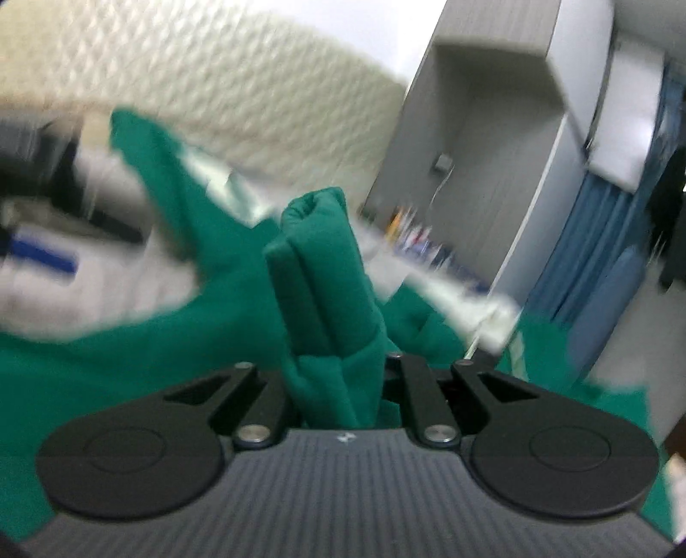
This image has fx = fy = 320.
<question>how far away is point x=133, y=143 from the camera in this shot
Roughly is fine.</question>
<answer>Close to 47 centimetres.</answer>
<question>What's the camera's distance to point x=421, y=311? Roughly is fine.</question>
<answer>It's roughly 44 centimetres from the lens.</answer>
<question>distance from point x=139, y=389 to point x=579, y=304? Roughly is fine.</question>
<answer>It comes to 220 centimetres.</answer>
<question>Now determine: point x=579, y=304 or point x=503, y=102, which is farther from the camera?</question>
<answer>Point x=579, y=304, I'd say.</answer>
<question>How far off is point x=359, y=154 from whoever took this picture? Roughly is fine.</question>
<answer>Its depth is about 109 centimetres.</answer>
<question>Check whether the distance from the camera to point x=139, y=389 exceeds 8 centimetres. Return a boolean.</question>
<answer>True</answer>
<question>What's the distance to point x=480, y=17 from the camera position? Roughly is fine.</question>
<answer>Close to 84 centimetres.</answer>
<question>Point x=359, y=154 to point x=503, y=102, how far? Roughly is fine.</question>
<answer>About 78 centimetres apart.</answer>
